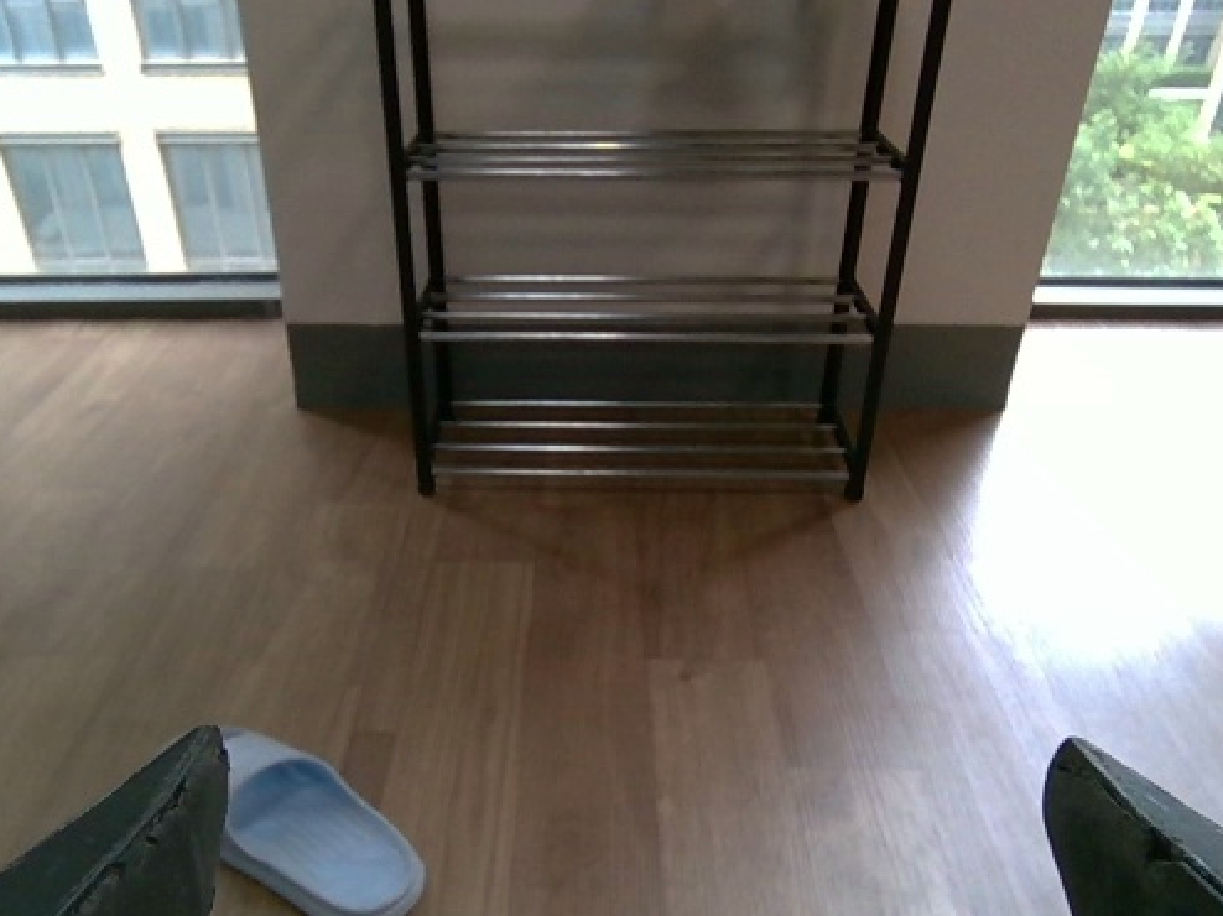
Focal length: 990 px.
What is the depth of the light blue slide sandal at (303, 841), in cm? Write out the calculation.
True span ≈ 8.9 cm
Edge pixels: (272, 890), (342, 781)
Span in the image = sqrt((342 - 272)^2 + (890 - 781)^2) = 130 px
Depth = focal length * true span / span in the image = 990 * 8.9 / 130 = 67.8 cm
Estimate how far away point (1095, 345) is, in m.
1.517
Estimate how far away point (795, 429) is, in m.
1.280
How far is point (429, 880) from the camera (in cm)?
69.5
